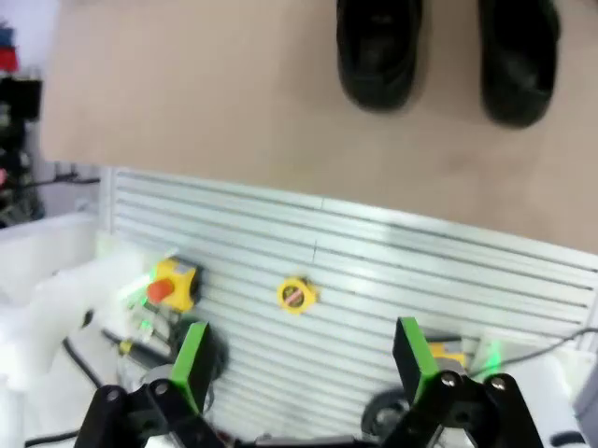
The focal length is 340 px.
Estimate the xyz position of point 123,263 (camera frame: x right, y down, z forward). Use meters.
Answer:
(-0.360, 0.068, 0.631)

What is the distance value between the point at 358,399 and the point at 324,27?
60.1cm

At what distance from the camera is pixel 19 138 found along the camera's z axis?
2119 mm

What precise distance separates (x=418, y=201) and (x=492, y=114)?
0.121 metres

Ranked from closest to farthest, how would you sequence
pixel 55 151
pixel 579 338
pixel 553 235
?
pixel 553 235 < pixel 579 338 < pixel 55 151

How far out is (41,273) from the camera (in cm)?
138.8

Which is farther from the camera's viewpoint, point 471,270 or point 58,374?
point 58,374

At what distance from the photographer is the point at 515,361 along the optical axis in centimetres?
42.7

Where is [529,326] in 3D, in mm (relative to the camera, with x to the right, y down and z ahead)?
(368, 152, 437)

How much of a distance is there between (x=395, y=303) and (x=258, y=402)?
376 millimetres

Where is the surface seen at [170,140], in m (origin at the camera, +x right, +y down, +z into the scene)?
(-0.179, -0.126, 0.437)

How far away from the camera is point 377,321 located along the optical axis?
0.530 m

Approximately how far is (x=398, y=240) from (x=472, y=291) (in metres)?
0.143

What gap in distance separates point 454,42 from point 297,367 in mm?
576

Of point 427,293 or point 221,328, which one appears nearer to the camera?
point 427,293

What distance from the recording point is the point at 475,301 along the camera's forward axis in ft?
1.529

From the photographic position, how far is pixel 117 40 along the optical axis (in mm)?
440

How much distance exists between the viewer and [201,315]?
657mm

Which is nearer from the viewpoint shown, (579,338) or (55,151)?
(579,338)

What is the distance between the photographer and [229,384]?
2.204 feet

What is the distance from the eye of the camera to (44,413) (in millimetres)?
1280

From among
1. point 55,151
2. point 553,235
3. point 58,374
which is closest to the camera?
point 553,235

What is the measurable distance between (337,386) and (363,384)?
51 mm
